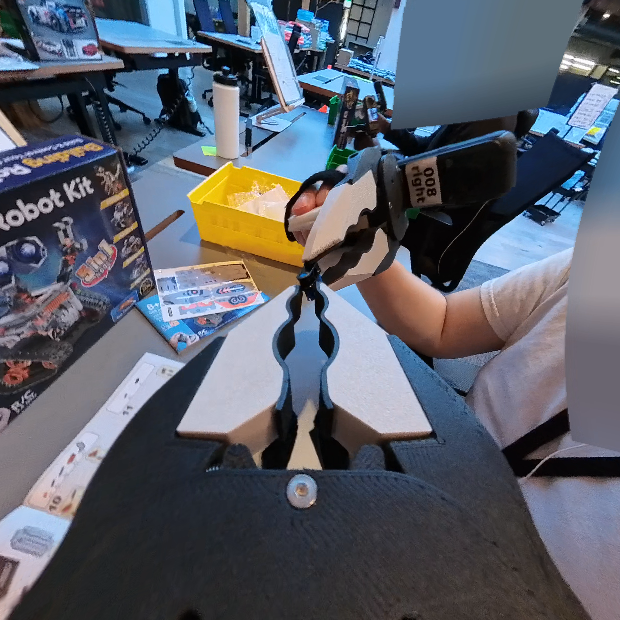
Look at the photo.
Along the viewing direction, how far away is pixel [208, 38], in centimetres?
About 337 centimetres
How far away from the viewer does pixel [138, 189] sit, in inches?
About 26 inches
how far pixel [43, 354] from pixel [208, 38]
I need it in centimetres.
About 481 centimetres
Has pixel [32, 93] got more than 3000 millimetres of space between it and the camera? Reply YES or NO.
NO
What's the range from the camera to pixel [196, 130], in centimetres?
About 290 centimetres
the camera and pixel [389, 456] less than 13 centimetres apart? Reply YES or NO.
YES
